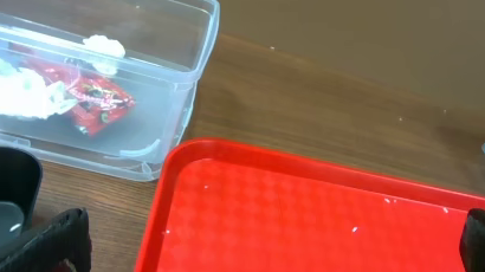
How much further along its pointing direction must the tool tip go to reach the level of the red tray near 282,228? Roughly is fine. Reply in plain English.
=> The along-axis distance from the fingertips to the red tray near 282,228 works out to 6 in.
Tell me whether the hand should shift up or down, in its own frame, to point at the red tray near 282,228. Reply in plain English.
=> In the gripper frame, the vertical direction toward the red tray near 282,228 is down.
